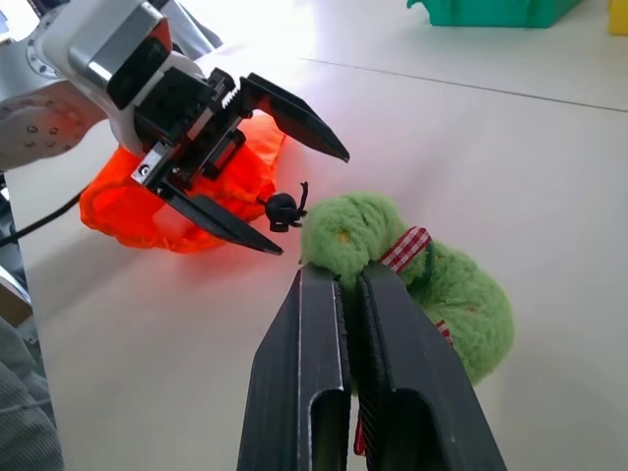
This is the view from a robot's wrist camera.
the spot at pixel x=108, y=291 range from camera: 28.0cm
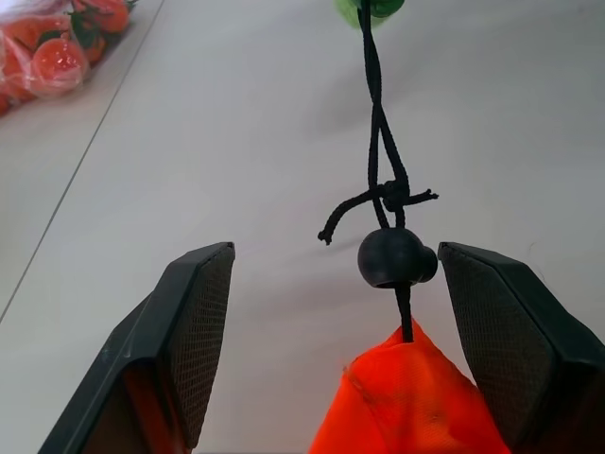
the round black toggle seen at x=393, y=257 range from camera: 9.1cm
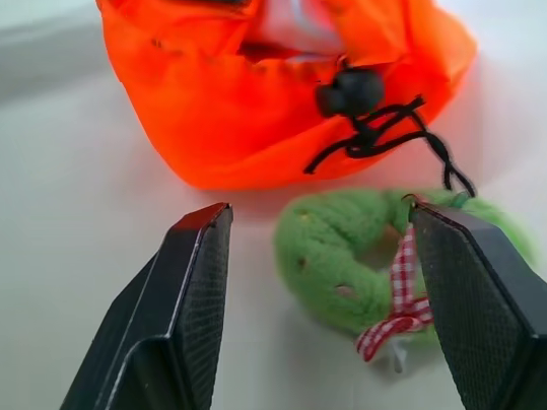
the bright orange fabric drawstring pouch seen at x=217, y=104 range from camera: 14.2cm
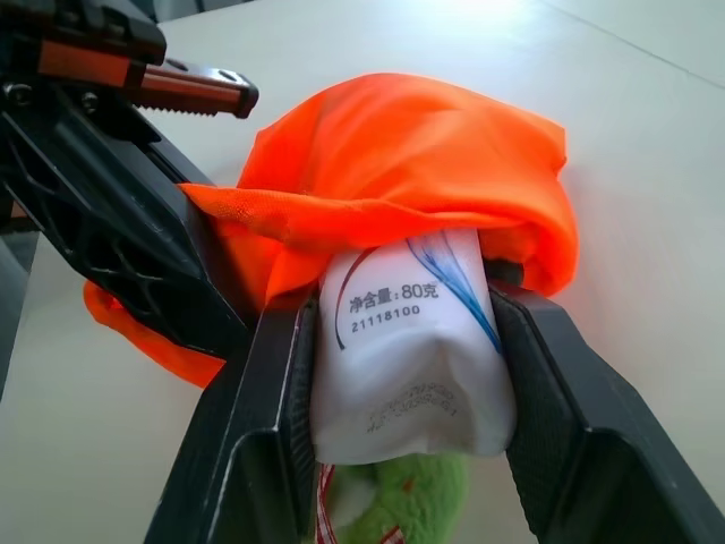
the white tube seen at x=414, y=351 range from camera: 7.0cm
